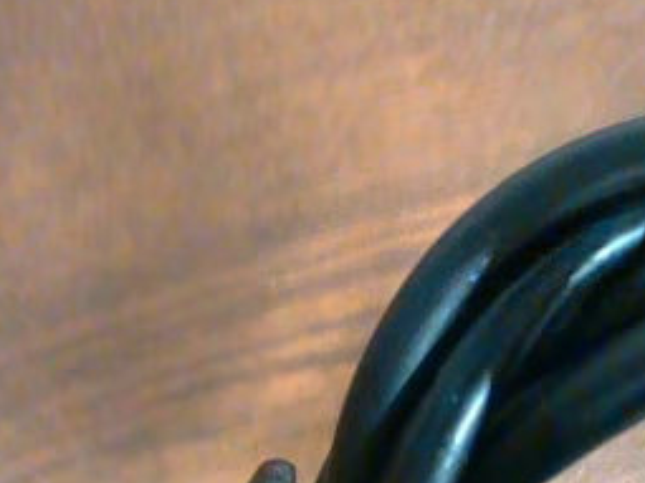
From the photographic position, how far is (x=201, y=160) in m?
0.240

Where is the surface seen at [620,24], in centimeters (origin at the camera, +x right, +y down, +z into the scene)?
(9.5, -6.9, 25.2)

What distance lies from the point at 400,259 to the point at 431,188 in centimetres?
2.3

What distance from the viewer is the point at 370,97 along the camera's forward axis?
24.5 centimetres

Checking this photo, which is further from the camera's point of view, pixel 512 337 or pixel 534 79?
pixel 534 79

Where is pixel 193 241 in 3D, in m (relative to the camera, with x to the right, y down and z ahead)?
(-0.036, 0.000, 0.235)

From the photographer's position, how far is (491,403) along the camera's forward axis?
7.5 cm

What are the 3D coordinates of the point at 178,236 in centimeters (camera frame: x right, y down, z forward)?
(-4.0, -0.2, 23.5)

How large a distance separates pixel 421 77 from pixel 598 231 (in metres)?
0.178

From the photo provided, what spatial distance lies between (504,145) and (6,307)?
0.148 m

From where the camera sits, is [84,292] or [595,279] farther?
[84,292]

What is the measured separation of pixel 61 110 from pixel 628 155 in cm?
19.8

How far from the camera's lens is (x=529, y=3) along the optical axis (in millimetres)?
253

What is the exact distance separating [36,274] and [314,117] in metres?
0.089

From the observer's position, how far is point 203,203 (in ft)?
0.777

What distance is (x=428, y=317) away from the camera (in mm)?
78

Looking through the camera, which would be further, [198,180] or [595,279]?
[198,180]

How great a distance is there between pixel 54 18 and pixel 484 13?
130mm

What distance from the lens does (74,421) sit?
22.4cm

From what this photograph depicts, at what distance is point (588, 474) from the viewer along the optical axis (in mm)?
223

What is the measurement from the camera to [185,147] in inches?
9.46
